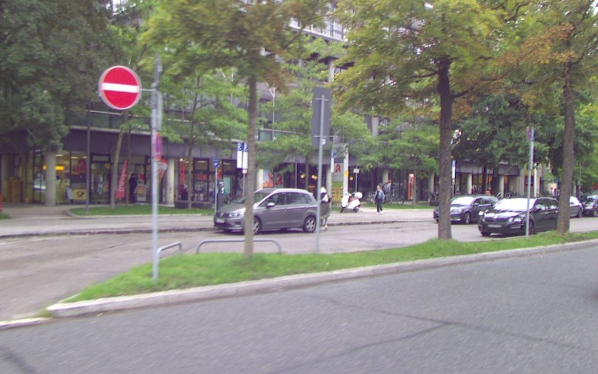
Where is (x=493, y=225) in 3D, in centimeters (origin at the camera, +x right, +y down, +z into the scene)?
(693, 131, 2069)

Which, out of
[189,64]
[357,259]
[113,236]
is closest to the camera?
[189,64]

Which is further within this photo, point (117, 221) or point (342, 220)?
point (342, 220)

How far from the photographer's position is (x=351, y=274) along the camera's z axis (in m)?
10.5

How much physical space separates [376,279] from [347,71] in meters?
6.53

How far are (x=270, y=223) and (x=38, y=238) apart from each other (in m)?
7.68

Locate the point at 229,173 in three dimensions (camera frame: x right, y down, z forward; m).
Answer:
(-5.42, -0.99, 43.40)

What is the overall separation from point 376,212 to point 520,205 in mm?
11544

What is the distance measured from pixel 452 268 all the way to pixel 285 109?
853 inches

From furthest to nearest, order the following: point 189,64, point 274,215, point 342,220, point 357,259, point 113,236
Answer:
1. point 342,220
2. point 274,215
3. point 113,236
4. point 357,259
5. point 189,64

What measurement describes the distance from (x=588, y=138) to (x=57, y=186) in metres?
36.3

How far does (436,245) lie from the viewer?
13926 mm

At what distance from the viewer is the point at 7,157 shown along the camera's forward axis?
3599 cm

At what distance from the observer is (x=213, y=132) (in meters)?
27.0

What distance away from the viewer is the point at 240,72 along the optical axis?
9.13 m

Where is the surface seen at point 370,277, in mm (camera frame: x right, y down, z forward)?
(1331, 1638, 10668)

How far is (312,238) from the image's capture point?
18.9 metres

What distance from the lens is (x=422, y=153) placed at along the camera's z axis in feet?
130

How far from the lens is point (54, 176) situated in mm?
30606

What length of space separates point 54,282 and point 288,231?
41.8ft

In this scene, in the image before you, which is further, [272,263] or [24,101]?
[24,101]

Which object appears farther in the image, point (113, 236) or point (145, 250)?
point (113, 236)

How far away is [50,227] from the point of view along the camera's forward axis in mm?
17577
